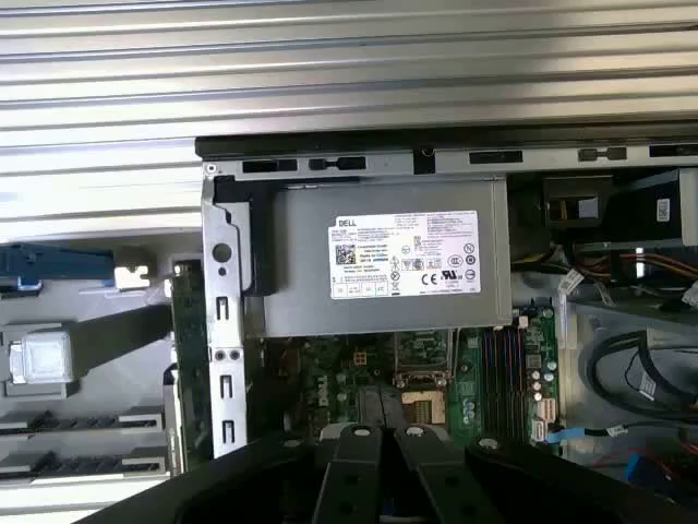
How far do you reckon the green motherboard at (328, 394) is from the power supply at (382, 274)? Reply in plain English.
Answer:
The estimated distance from the power supply at (382, 274) to the green motherboard at (328, 394) is 0.180 metres.
How far do you reckon point (544, 305) is from point (575, 33)? Reply in plain English.
Answer:
The estimated distance from point (575, 33) to point (544, 305) is 0.241 metres.
How far do you reckon point (365, 241) is from point (443, 479)? Reply in plain English.
Answer:
The estimated distance from point (443, 479) to point (365, 241) is 0.146 metres.
How far do you reckon point (93, 427) is from point (512, 25)? Reply in plain English.
Answer:
The estimated distance from point (512, 25) to point (93, 427) is 0.498 metres.
